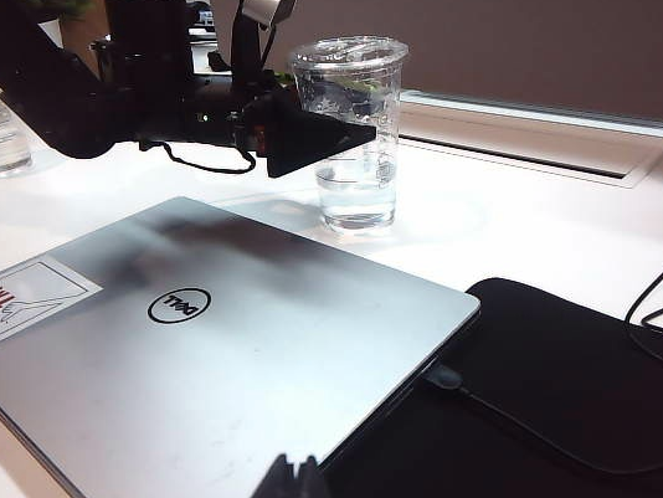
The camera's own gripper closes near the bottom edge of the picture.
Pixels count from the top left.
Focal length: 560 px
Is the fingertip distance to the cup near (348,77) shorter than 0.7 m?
yes

